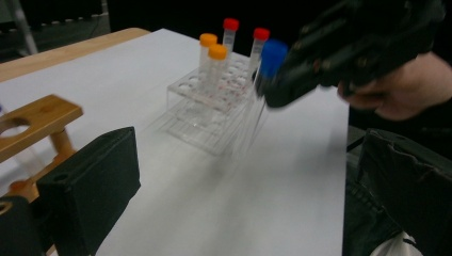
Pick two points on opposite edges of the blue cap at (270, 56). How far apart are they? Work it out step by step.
Actual size ≈ 1.5 cm
Endpoints: (261, 52), (281, 62)
Size in the image = √((281 - 261)² + (62 - 52)²) = 22 px
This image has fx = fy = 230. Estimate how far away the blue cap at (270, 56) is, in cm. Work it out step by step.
Distance from the camera = focal length · actual size / size in the image = 230 · 1.5 / 22 = 15.7 cm
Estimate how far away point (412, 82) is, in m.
0.184
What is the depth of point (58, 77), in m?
0.375
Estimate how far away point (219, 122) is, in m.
0.327
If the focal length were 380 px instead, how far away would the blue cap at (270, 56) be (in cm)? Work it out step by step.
Distance from the camera = focal length · actual size / size in the image = 380 · 1.5 / 22 = 25.9 cm
